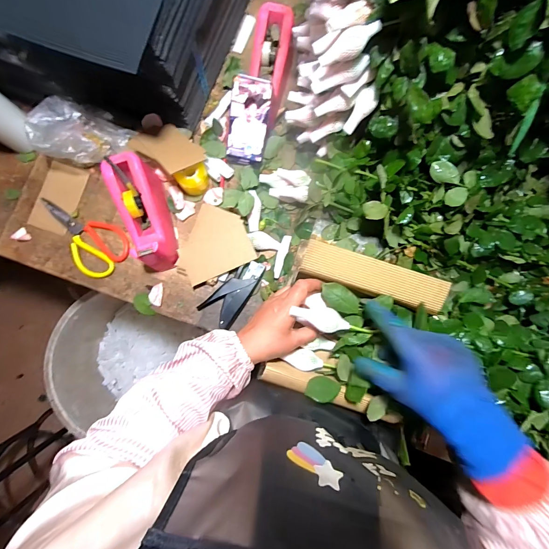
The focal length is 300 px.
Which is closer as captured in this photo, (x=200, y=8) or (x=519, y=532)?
(x=519, y=532)

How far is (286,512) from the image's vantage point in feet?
0.737

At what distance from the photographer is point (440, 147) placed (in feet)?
1.805

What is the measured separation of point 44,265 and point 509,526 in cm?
77.7

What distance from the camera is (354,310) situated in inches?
17.58

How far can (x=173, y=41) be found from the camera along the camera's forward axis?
44.4cm

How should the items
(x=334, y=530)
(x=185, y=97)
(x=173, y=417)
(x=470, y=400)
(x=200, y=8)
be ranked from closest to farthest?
(x=334, y=530) < (x=470, y=400) < (x=173, y=417) < (x=200, y=8) < (x=185, y=97)

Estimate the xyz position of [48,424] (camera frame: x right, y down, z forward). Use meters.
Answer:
(-1.010, 0.670, 1.356)

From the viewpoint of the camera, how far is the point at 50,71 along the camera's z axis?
1.663ft

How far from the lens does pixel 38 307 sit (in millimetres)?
1389

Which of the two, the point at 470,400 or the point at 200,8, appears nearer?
the point at 470,400

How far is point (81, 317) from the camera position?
3.416 ft

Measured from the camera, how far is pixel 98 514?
0.754 ft

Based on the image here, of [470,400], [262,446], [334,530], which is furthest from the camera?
[470,400]

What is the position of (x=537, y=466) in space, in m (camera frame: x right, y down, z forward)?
(0.241, 0.176, 0.283)

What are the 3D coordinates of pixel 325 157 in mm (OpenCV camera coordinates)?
(102, -231, 593)

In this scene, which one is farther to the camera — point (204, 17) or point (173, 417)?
point (204, 17)

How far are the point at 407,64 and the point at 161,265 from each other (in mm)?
517

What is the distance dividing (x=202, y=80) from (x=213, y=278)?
15.21 inches

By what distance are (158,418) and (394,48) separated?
0.569 meters

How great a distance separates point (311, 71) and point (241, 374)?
19.02 inches

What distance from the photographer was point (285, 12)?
55.7 cm

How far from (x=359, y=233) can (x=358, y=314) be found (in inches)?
8.38
